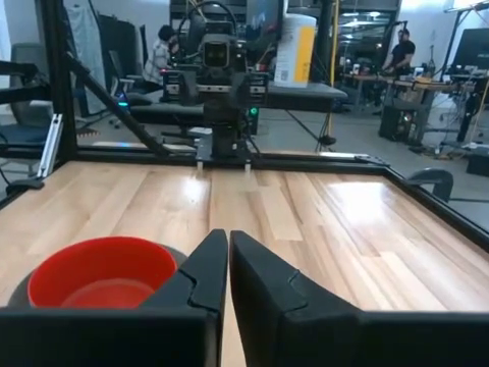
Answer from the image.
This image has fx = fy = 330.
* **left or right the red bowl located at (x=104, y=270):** Left
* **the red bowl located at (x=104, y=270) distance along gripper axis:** 174 mm
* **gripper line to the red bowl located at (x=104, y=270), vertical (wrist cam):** 134 mm down
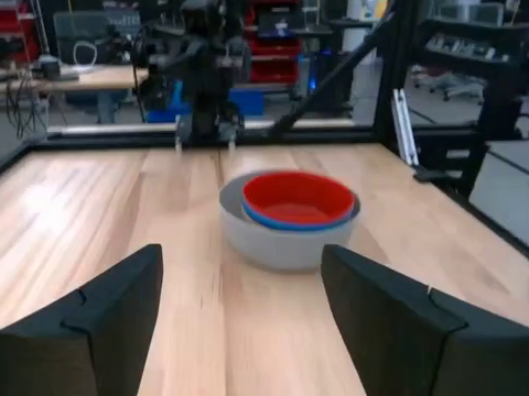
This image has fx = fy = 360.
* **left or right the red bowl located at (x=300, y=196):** Right
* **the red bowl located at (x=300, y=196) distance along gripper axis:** 318 mm
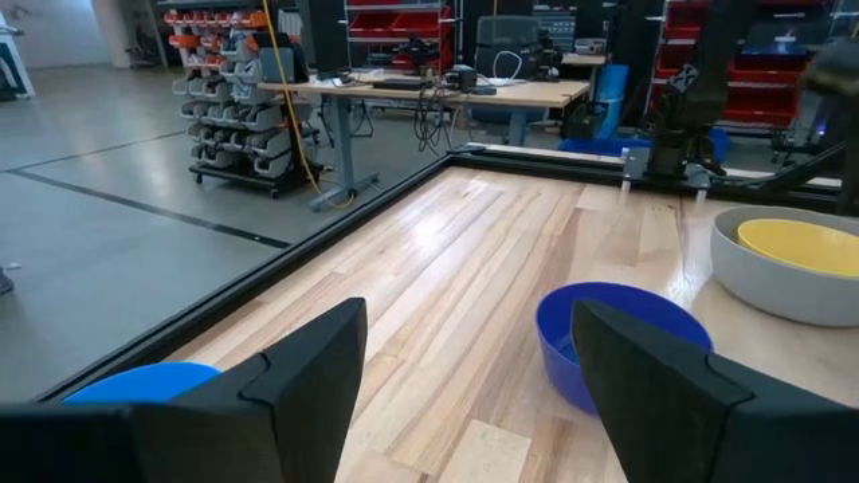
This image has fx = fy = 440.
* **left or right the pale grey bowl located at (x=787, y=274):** Right
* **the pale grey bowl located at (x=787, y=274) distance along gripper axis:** 241 mm
